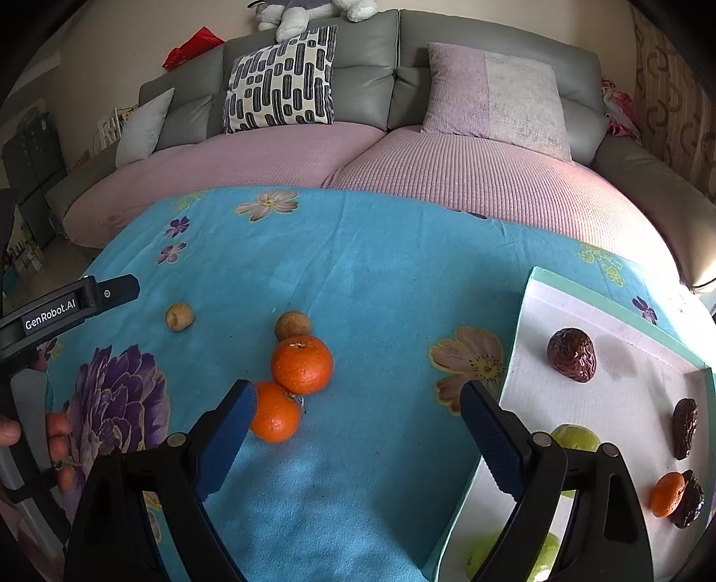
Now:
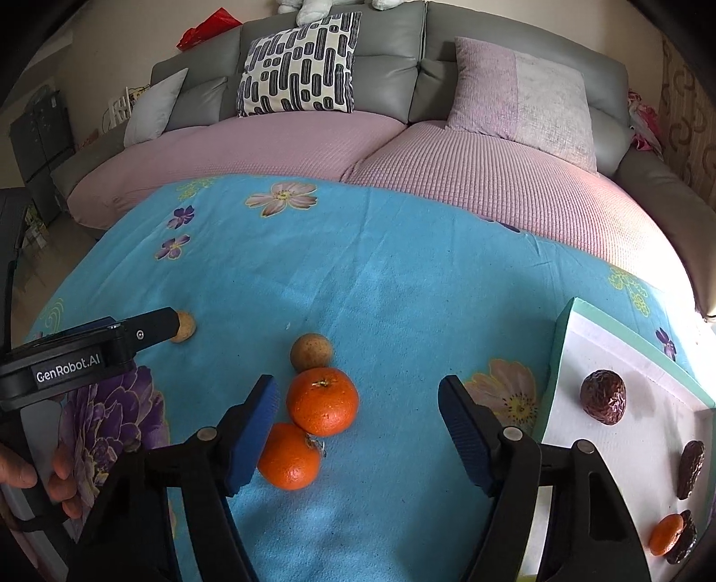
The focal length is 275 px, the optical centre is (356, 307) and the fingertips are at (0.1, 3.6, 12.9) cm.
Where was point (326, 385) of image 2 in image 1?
[302, 346]
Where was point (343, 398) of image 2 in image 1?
[317, 357]
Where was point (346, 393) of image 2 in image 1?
[320, 353]
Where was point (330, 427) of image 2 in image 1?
[307, 383]
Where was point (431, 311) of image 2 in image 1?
[399, 290]
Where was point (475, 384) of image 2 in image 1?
[441, 348]
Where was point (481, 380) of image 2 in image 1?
[447, 345]
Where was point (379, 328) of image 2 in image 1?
[353, 306]
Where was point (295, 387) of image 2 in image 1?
[276, 351]
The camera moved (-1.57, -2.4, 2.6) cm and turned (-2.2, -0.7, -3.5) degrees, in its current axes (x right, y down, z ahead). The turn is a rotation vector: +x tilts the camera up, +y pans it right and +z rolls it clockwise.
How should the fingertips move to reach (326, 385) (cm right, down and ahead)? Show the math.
Same point in image 1: (302, 346)
Lens distortion: small
Without the rotation = (302, 346) rotated by (2.2, 0.7, 3.5) degrees = (304, 332)
Parallax in y = 332 - 385 = -53 px
Pixels from centre = 332 - 307 = 25 px
Depth = (focal length * move down - pixels from centre * move ahead) / parallax = (275 * (-2.4) - 25 * 2.6) / (-53) = (-660 - 65) / (-53) = -725 / (-53) = 13.7 cm
Right of the camera: about -1.6 cm
Down from the camera: about 4.0 cm
Offset = (right, down, depth) - fingertips = (-1.6, 4.0, 13.7) - (0.1, 3.6, 12.9) = (-1.7, 0.4, 0.8) cm
Between the fingers? maybe
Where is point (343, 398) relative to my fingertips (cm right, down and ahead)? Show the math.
Same point in image 1: (317, 357)
Lens distortion: small
Without the rotation = (317, 357) rotated by (2.2, 0.7, 3.5) degrees = (318, 344)
Parallax in y = 344 - 398 = -54 px
Pixels from centre = 344 - 307 = 37 px
Depth = (focal length * move down - pixels from centre * move ahead) / parallax = (275 * (-2.4) - 37 * 2.6) / (-54) = (-660 - 96.2) / (-54) = -756.2 / (-54) = 14.0 cm
Right of the camera: about -0.7 cm
Down from the camera: about 4.8 cm
Offset = (right, down, depth) - fingertips = (-0.7, 4.8, 14.0) - (0.1, 3.6, 12.9) = (-0.8, 1.2, 1.1) cm
Between the fingers? maybe
